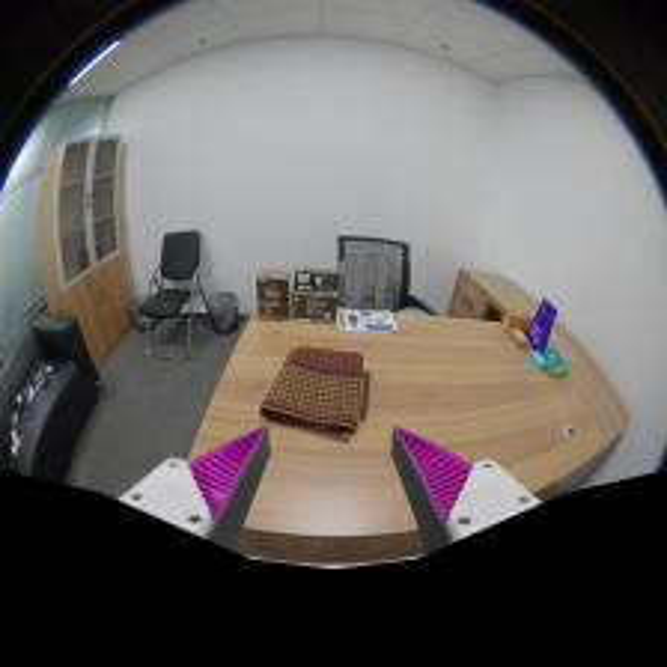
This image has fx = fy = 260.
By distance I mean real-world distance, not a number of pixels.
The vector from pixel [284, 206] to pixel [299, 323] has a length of 1.3 m.
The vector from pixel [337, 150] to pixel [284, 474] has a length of 1.9 m.
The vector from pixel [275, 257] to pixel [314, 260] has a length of 0.3 m.
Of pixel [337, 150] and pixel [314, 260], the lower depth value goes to pixel [337, 150].
